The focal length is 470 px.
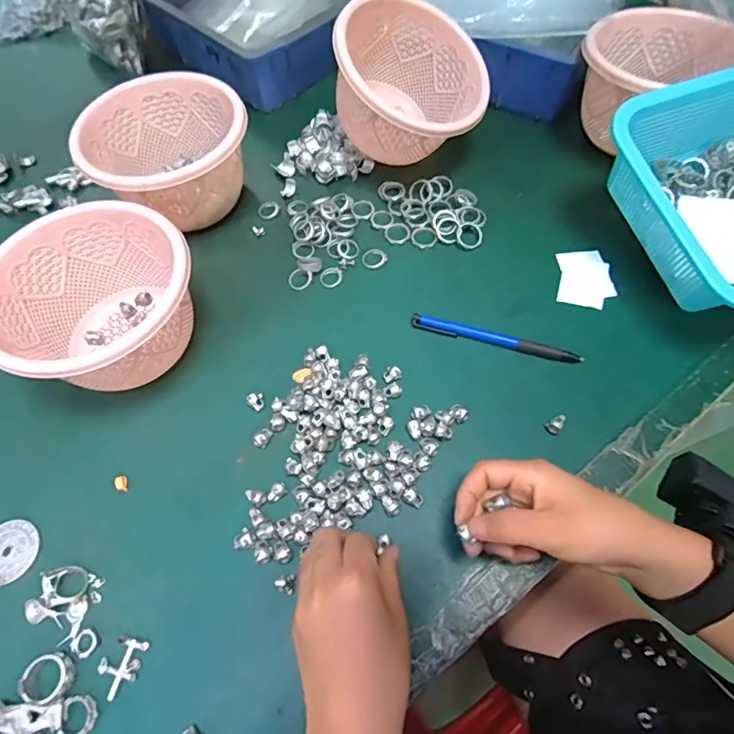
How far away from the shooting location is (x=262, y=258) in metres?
0.449

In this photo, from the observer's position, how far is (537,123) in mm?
514

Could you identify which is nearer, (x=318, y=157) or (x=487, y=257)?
(x=487, y=257)

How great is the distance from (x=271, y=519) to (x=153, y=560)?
0.087 meters

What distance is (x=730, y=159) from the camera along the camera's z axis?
427 mm

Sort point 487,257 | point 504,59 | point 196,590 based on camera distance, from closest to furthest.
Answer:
point 196,590 < point 487,257 < point 504,59

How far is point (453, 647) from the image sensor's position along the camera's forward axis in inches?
11.50

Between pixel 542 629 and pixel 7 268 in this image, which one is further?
pixel 542 629

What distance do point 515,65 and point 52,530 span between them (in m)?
0.586

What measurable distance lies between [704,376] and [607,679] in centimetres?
26.7

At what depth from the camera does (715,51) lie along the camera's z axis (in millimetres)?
453

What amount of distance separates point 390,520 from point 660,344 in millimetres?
262

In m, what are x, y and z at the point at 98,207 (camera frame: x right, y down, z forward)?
(-0.210, -0.125, 0.369)

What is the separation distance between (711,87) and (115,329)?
0.559 m

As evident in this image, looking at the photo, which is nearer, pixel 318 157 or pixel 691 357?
pixel 691 357

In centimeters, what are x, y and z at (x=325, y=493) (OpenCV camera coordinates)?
(-2.9, 8.9, 33.3)

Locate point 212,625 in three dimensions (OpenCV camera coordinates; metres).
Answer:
(-0.101, 0.169, 0.308)

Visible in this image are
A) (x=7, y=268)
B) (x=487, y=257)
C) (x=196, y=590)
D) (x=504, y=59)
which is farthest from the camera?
(x=504, y=59)

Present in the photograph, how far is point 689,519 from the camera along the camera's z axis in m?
0.289

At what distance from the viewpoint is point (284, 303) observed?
1.392 ft

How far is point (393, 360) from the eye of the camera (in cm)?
38.6

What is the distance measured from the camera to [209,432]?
1.208 feet

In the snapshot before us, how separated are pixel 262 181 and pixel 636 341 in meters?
0.386
